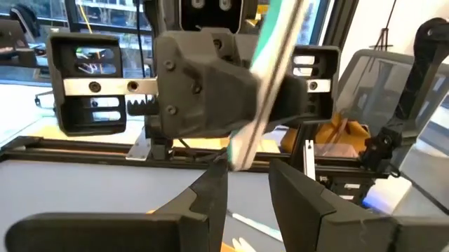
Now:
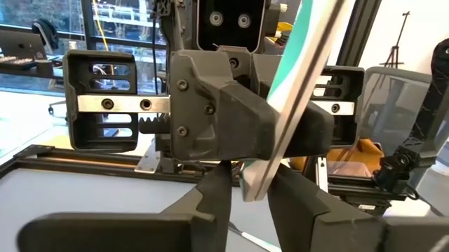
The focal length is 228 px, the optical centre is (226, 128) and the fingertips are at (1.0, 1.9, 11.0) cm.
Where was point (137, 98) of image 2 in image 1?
[124, 80]
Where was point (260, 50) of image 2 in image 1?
[242, 31]
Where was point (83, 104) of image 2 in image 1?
[70, 88]
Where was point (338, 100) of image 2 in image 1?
[316, 78]
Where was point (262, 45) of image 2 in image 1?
[244, 27]
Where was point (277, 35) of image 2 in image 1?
[257, 18]
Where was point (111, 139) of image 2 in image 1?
[100, 123]
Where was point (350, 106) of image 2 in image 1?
[327, 84]
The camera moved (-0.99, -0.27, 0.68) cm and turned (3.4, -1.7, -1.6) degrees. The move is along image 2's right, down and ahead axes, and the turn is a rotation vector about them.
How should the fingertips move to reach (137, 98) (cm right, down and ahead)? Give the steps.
Match in image 1: (124, 80)
Lens distortion: small
Corrected for the turn = (124, 80) rotated by (-3.4, 1.7, 1.6) degrees = (134, 92)
Shift in y = 92 - 98 = -6 px, too small to triangulate
Depth ~ 12.6 cm
Right of the camera = (x - centre x) * depth / focal length = (137 - 226) * 12.6 / 228 = -4.9 cm
Down from the camera = (y - centre y) * depth / focal length = (98 - 128) * 12.6 / 228 = -1.7 cm
Offset = (right, down, depth) - fingertips = (-4.9, -1.7, 12.6) - (1.0, 1.9, 11.0) = (-5.9, -3.6, 1.6) cm
Between the fingers? no
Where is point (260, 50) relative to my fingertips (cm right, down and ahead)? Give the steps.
Match in image 1: (242, 31)
Lens distortion: small
Corrected for the turn = (242, 31) rotated by (-3.4, 1.7, 1.6) degrees = (251, 47)
Shift in x = 251 - 260 = -9 px, too small to triangulate
Depth ~ 15.8 cm
Right of the camera = (x - centre x) * depth / focal length = (260 - 226) * 15.8 / 228 = 2.4 cm
Down from the camera = (y - centre y) * depth / focal length = (50 - 128) * 15.8 / 228 = -5.4 cm
Offset = (right, down, depth) - fingertips = (2.4, -5.4, 15.8) - (1.0, 1.9, 11.0) = (1.4, -7.3, 4.8) cm
Between the fingers? no
